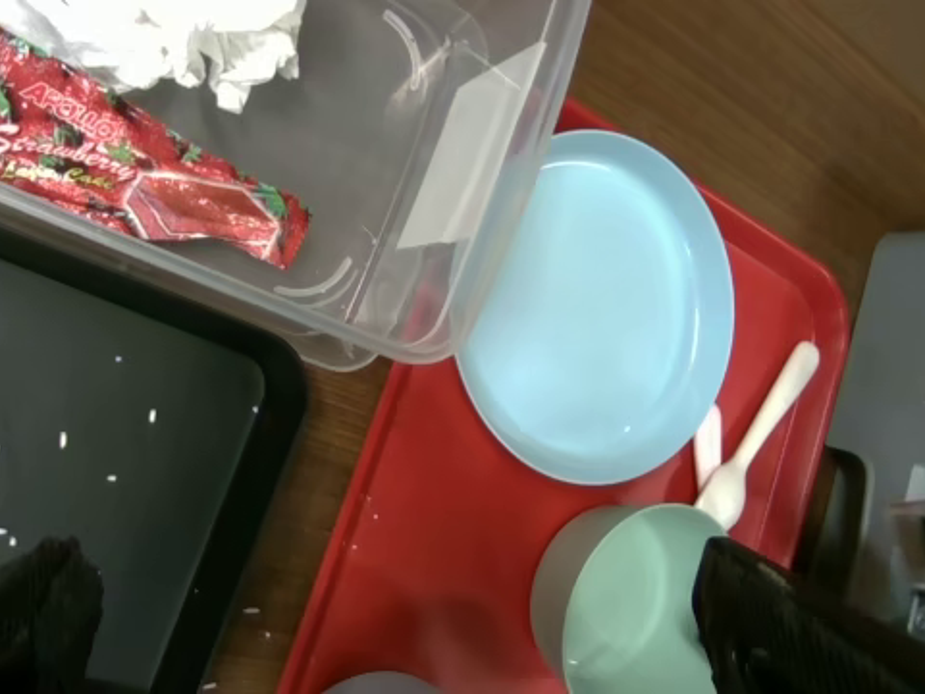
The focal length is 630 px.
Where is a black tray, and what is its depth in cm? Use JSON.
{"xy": [147, 386], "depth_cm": 26.0}
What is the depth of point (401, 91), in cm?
29.9
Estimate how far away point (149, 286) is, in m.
0.25
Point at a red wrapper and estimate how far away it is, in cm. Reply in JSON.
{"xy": [120, 174], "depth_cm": 24.4}
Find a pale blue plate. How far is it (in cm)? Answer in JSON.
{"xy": [600, 307], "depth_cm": 34.6}
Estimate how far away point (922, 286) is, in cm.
41.2
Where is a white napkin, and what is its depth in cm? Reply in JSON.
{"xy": [197, 39], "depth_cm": 24.2}
